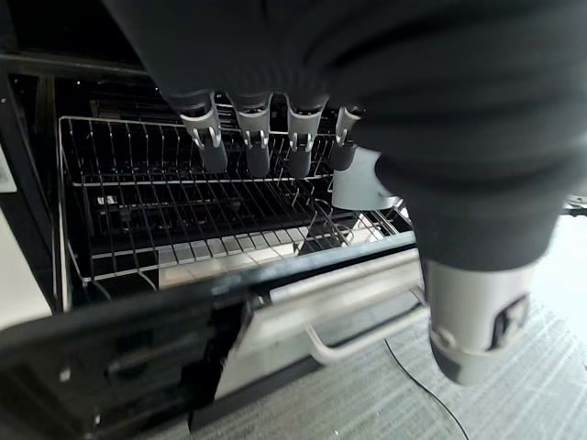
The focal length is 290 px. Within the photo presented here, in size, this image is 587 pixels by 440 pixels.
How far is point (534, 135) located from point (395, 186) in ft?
0.08

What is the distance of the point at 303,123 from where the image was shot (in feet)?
0.46

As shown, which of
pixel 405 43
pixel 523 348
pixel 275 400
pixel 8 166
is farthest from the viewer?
pixel 523 348

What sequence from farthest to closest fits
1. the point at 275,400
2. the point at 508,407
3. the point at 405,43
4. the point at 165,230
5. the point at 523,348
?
the point at 523,348
the point at 508,407
the point at 275,400
the point at 165,230
the point at 405,43

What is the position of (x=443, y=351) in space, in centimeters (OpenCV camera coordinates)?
(3.8, 3.1, 7.5)

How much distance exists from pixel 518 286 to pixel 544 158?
0.091 feet

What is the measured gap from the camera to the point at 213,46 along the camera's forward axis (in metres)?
0.06

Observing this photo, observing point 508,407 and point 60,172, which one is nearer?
point 60,172

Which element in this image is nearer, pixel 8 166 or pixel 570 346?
pixel 8 166

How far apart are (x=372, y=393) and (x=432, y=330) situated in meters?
0.78

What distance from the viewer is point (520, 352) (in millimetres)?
1032

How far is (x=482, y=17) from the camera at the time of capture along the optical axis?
1.57 inches

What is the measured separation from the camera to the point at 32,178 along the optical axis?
265 millimetres

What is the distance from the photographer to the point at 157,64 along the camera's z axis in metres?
0.07

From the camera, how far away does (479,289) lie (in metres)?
0.06

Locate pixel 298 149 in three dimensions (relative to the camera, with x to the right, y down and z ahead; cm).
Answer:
(-0.1, -5.0, 16.3)

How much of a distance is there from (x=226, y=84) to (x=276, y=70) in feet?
0.05

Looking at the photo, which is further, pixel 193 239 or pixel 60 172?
pixel 193 239

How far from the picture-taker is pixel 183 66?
68mm

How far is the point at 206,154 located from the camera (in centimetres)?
15.4

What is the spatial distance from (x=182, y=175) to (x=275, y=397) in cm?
53.7

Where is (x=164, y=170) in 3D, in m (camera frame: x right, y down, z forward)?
(-0.196, -0.094, 0.411)
